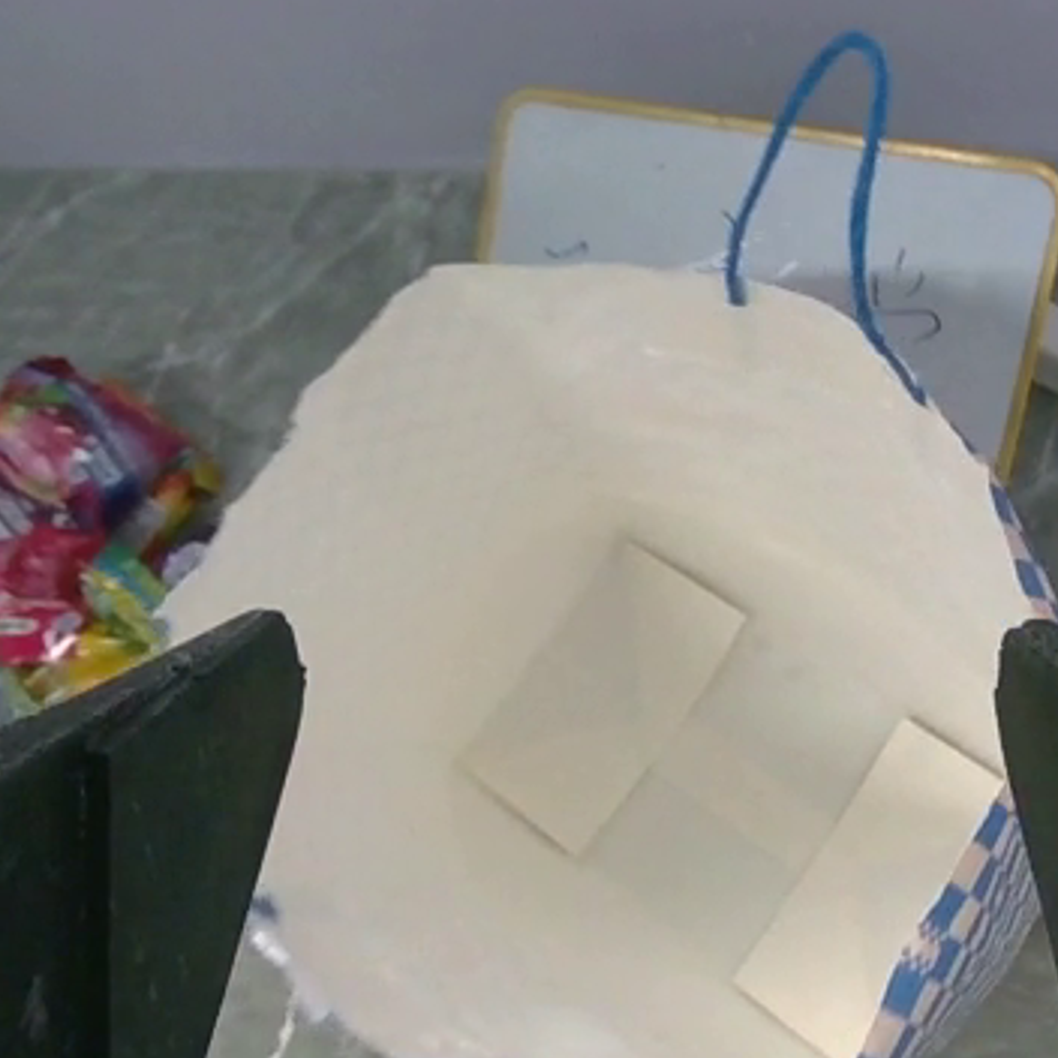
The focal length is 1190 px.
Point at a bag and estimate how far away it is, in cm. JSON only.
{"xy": [647, 587], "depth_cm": 64.1}
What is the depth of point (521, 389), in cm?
46.3
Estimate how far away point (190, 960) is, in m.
0.11
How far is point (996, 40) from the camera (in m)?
0.62
